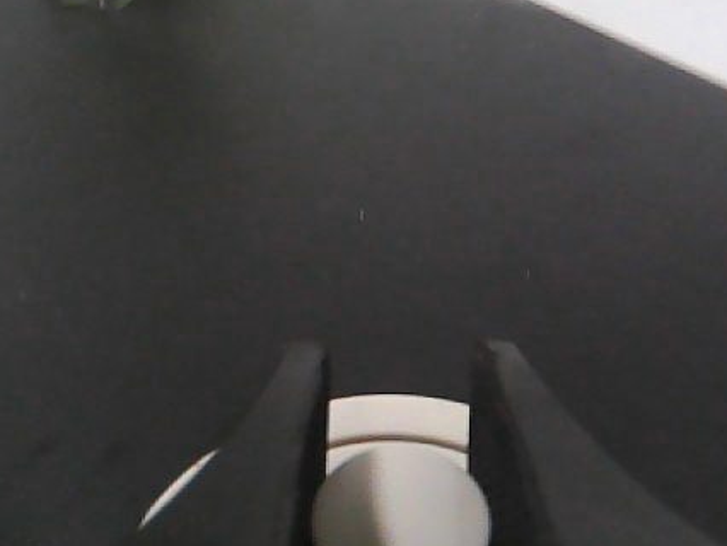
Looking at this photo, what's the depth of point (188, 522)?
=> The camera is separated from point (188, 522) by 3.1 inches.
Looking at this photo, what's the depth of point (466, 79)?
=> The camera is separated from point (466, 79) by 26.1 inches.
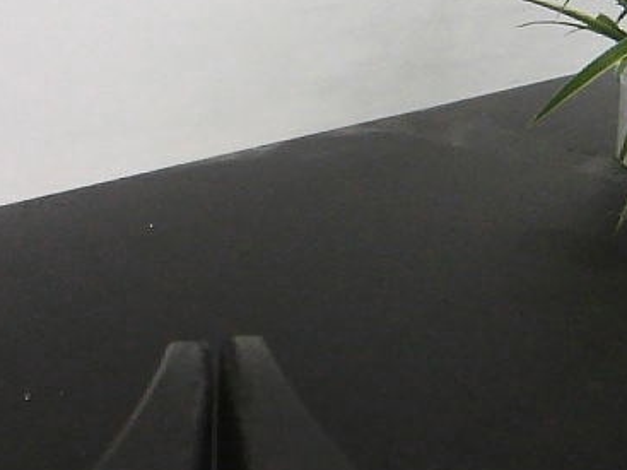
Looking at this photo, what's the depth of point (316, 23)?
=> The camera is separated from point (316, 23) by 41.6 inches.
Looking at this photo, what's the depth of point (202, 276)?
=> The camera is separated from point (202, 276) by 28.4 inches.
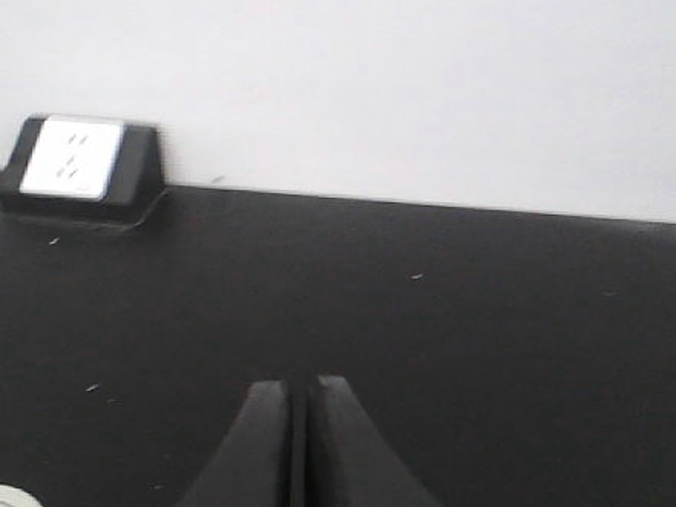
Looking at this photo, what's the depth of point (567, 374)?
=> The camera is separated from point (567, 374) by 22.8 inches.
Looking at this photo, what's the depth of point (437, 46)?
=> The camera is separated from point (437, 46) by 27.3 inches.
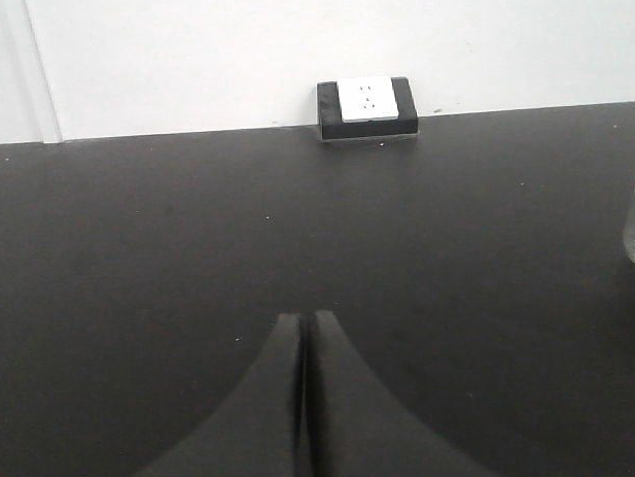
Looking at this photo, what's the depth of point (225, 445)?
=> The camera is separated from point (225, 445) by 2.6 inches.
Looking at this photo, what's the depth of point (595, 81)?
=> The camera is separated from point (595, 81) by 33.8 inches.
